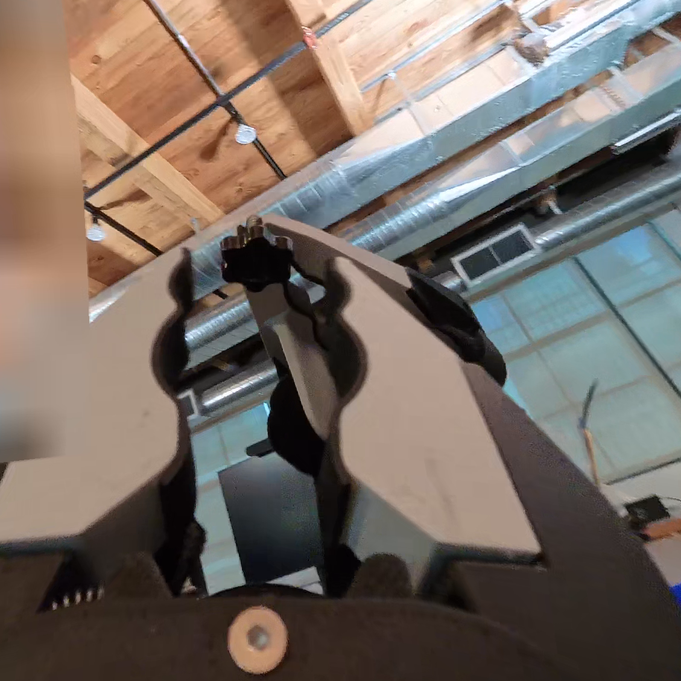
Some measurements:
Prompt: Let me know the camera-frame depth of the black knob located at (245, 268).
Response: 15.4 centimeters

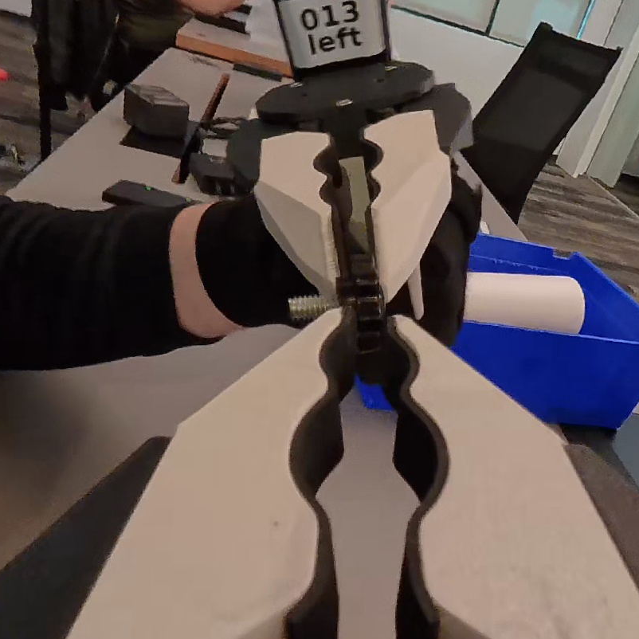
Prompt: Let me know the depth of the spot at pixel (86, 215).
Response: 40.6 centimeters

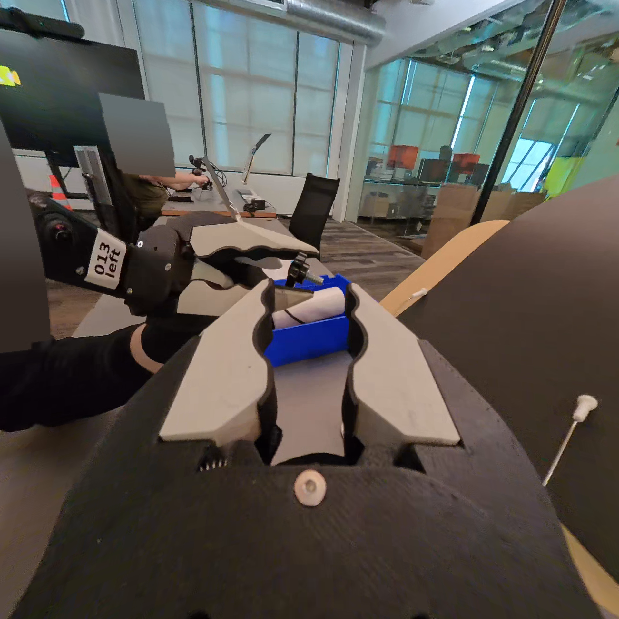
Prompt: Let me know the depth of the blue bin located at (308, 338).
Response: 51.2 centimeters

